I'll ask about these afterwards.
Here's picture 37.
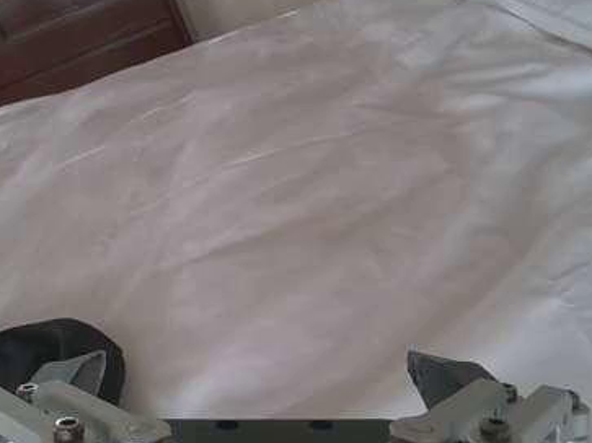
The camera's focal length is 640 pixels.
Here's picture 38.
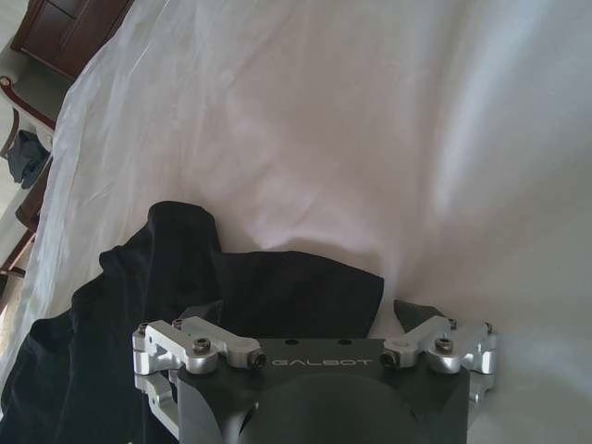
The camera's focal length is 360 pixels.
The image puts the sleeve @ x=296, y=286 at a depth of 8.9 inches.
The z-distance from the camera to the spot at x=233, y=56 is 15.8 inches.
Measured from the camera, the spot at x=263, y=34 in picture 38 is 14.7 inches away.
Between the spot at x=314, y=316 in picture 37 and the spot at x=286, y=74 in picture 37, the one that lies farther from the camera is the spot at x=286, y=74 in picture 37.
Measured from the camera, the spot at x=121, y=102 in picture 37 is 42.9 inches away.
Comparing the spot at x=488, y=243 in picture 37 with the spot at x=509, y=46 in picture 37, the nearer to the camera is the spot at x=488, y=243 in picture 37.
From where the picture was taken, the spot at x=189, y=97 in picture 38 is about 17.7 inches away.
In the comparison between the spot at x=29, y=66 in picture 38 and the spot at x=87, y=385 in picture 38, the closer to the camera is the spot at x=87, y=385 in picture 38.
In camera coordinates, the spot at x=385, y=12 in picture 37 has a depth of 41.6 inches.
